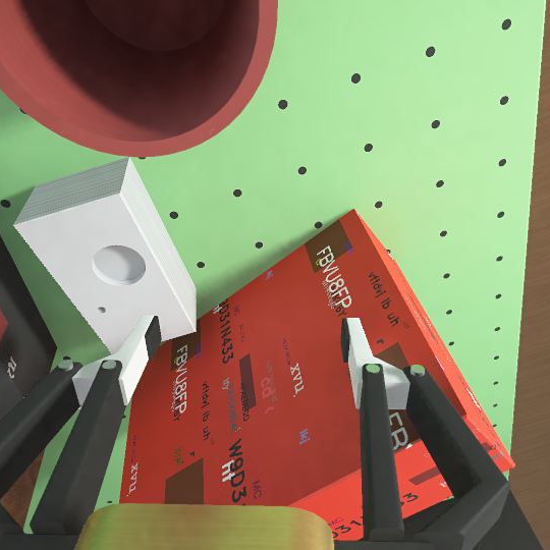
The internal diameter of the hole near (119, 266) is 2.4 cm.
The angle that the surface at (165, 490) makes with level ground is 90 deg.
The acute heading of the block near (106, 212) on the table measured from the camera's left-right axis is 75 deg.
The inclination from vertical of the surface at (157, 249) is 1 deg.
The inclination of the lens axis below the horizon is 51 deg.
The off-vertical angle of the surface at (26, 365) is 0 deg.
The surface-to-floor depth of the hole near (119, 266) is 0.5 cm.
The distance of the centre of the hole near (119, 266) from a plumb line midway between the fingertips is 5.7 cm.
